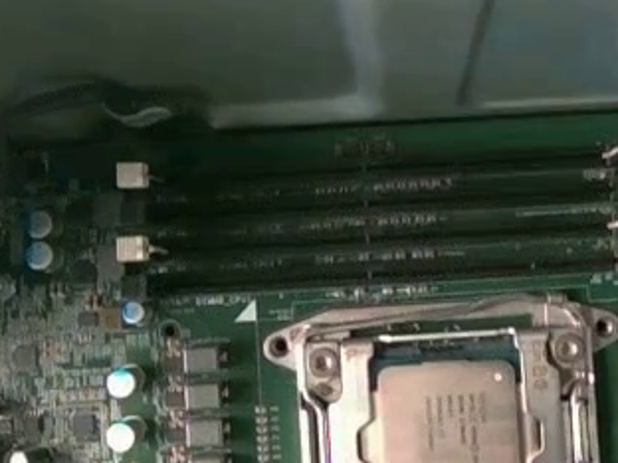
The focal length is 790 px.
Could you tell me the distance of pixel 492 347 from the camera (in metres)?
0.217

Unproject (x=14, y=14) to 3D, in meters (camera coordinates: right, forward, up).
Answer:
(-0.055, 0.154, 0.041)

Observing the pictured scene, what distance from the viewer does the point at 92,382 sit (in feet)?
0.770

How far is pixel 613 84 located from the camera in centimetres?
20.3

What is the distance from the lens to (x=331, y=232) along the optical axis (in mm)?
229

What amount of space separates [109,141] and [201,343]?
0.066 metres

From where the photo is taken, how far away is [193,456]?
22.4 cm

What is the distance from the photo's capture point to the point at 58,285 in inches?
9.37

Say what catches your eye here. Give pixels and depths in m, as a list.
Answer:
- cpu cover [321,438]: 0.220 m

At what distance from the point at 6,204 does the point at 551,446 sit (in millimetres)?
174

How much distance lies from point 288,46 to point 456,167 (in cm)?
7.3

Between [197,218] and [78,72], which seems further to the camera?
[197,218]

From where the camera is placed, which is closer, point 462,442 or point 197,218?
point 462,442

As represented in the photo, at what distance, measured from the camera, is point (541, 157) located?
222 millimetres

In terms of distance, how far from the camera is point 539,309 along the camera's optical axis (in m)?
0.219

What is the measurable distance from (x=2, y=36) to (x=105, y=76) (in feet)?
0.109

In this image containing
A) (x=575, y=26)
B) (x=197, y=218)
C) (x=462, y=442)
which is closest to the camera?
(x=575, y=26)

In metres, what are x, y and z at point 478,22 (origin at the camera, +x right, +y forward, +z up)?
(0.034, 0.156, 0.042)
